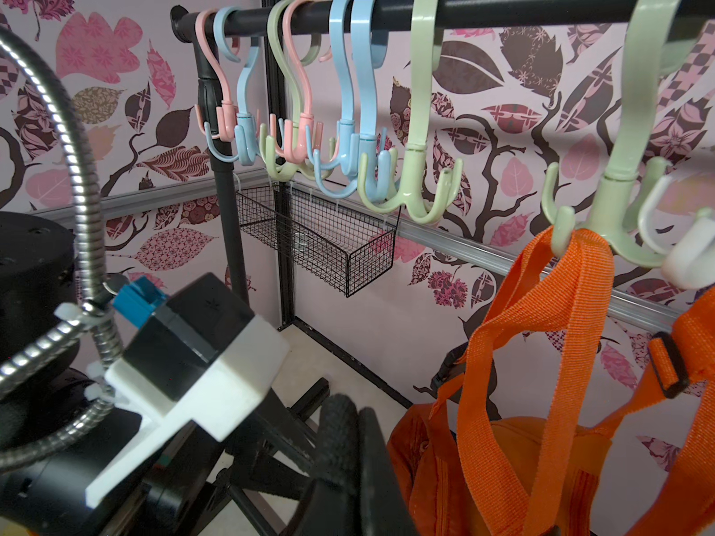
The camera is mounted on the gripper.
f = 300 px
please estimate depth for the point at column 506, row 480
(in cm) 21.2cm from the camera.
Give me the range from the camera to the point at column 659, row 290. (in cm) The point at column 659, row 290 sits about 41.2cm away.
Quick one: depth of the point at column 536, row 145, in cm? 43.6cm.
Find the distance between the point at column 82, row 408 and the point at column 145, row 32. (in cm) I get 59.7cm.
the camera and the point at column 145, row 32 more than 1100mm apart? Nope
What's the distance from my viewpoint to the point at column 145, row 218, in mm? About 598mm.
